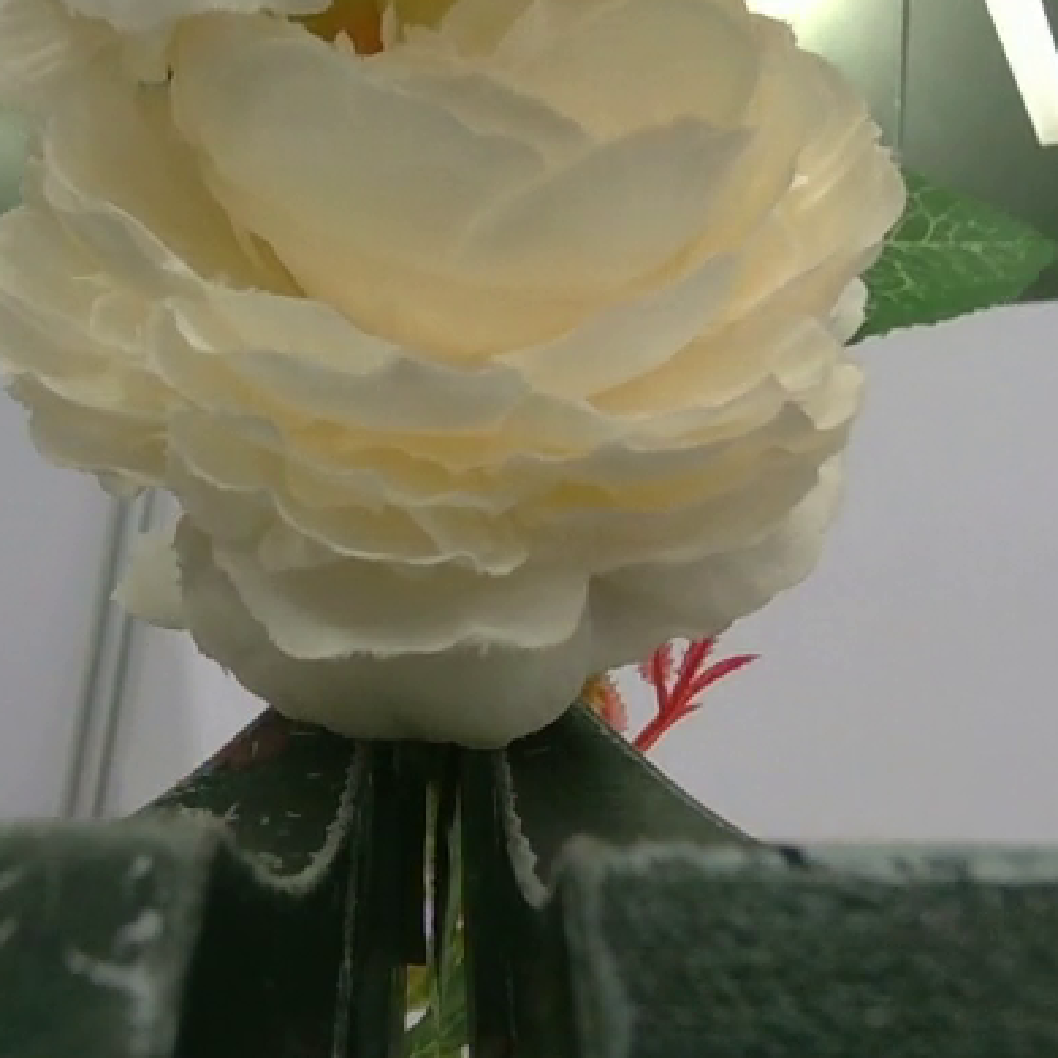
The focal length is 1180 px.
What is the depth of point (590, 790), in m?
0.080
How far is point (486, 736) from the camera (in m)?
0.090
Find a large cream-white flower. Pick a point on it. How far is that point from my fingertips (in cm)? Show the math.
Where the fingertips would meet: pixel (445, 595), depth ≈ 14.9 cm
Large cream-white flower: pixel (438, 318), depth ≈ 8.1 cm
Forward = object depth - fingertip depth = 8.1 - 14.9 = -6.8 cm
Right of the fingertips ≈ 0.1 cm
Down from the fingertips ≈ -2.8 cm
Distance = sqrt(forward^2 + right^2 + down^2) = sqrt((-6.8)^2 + 0.1^2 + (-2.8)^2) = 7.4 cm
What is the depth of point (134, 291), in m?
0.084
